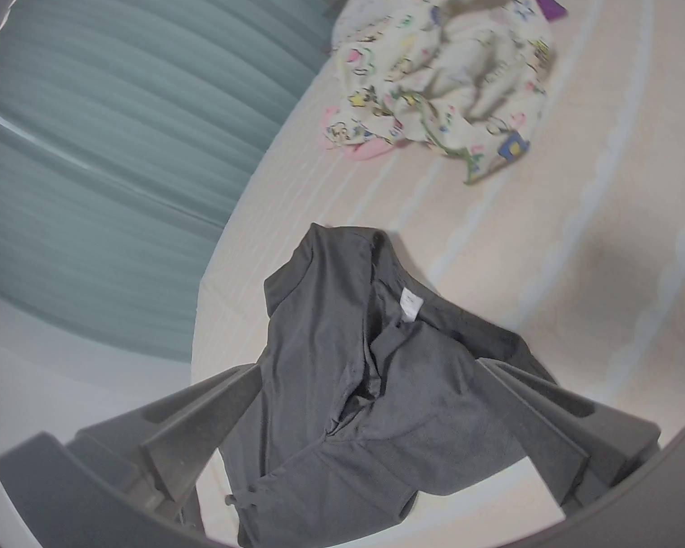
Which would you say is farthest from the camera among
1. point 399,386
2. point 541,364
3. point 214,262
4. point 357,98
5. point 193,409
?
point 214,262

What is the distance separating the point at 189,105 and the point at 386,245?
1543 mm

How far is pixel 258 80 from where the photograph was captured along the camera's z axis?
1.078 meters

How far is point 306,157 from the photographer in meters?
0.550

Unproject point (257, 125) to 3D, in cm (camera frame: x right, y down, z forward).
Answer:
(-54.5, -90.3, 124.0)

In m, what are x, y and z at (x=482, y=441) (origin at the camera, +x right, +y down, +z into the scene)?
(0.090, 0.115, 0.123)

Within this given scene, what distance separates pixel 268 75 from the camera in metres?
1.080

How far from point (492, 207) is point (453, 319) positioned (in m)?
0.099

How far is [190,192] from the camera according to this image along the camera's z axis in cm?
131.9

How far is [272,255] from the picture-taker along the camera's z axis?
0.503 m

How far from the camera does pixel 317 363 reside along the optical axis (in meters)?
0.272

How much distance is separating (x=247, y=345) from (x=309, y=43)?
165.4 centimetres

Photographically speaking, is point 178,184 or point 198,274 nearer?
point 178,184

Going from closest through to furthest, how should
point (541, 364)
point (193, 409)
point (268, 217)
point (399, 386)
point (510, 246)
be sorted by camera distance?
point (193, 409), point (541, 364), point (510, 246), point (399, 386), point (268, 217)

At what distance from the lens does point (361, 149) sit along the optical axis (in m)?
0.326

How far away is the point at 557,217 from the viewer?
0.411 ft

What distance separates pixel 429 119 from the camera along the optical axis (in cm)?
16.0

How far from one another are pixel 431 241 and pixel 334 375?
172 millimetres

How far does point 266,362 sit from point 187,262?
1.621m

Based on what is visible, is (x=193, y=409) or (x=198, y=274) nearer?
(x=193, y=409)

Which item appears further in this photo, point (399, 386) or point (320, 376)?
point (320, 376)

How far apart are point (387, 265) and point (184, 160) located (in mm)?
1563

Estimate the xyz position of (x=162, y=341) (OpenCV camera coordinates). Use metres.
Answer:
(-1.722, 0.674, 1.913)
